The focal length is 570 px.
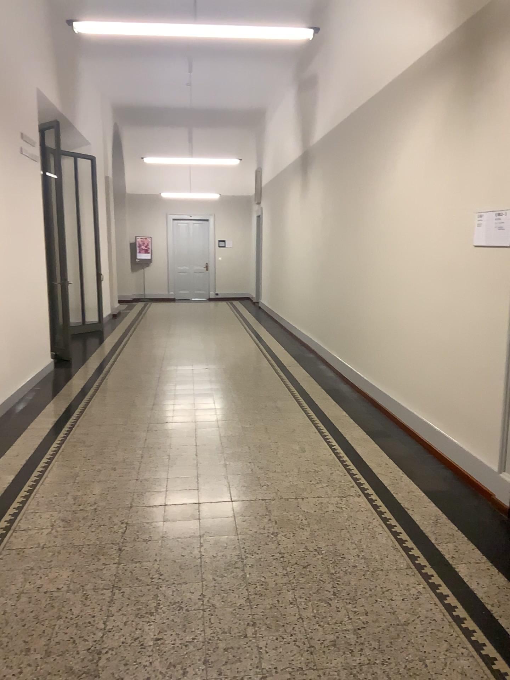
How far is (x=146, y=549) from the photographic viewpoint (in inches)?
112

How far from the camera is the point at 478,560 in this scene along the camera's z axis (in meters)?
2.77

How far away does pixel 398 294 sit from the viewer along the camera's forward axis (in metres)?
4.95

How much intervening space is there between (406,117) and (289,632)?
13.3ft

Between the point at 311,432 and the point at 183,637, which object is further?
the point at 311,432

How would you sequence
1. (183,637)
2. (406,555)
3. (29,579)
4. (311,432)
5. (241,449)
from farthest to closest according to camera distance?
(311,432), (241,449), (406,555), (29,579), (183,637)

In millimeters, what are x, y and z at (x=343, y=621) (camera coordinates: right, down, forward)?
(362, 1181, 2309)

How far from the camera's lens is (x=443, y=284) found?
13.3ft

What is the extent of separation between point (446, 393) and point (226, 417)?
190 cm

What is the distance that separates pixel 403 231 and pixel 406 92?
3.74 feet

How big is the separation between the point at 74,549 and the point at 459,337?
272cm

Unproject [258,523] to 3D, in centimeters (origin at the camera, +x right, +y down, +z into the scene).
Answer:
(2, 105, 312)

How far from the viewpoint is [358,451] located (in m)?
4.20

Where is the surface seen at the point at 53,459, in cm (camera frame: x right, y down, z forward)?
(-142, 90, 400)

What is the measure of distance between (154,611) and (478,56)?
3.64m

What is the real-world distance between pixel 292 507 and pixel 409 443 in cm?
146

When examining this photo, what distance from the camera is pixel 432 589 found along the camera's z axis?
8.26 ft

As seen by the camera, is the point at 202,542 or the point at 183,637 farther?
the point at 202,542

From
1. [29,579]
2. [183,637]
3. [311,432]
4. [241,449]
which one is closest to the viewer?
[183,637]

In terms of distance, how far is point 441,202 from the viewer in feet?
13.4

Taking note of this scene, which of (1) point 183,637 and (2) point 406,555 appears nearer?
(1) point 183,637

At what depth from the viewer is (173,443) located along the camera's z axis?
171 inches

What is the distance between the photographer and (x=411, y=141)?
15.2 ft
